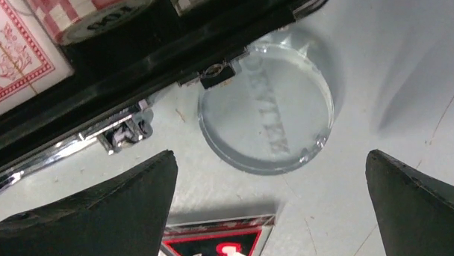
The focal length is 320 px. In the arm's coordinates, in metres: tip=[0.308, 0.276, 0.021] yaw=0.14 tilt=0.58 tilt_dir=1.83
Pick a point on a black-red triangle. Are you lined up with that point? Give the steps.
Black-red triangle: pixel (194, 249)
Spot straight below the gripper: (271, 146)
Error right in the picture ~ -0.043 m
Error up in the picture ~ -0.062 m
Picture right, in the arm's axes = (cos(yaw), sin(yaw)) = (cos(0.14), sin(0.14)) = (0.990, 0.140)
Picture up, in the arm's axes = (-sin(yaw), cos(yaw)) = (-0.140, 0.990)
Move = error right * picture right + error up * picture up = -0.043 * (0.990, 0.140) + (-0.062) * (-0.140, 0.990) = (-0.034, -0.067) m
New position = tip + move = (0.308, 0.276) + (-0.034, -0.067) = (0.274, 0.209) m
Length of the move = sqrt((-0.034)**2 + (-0.067)**2) = 0.075 m
Lined up (within 0.02 m)? 0.075 >= 0.02, so no
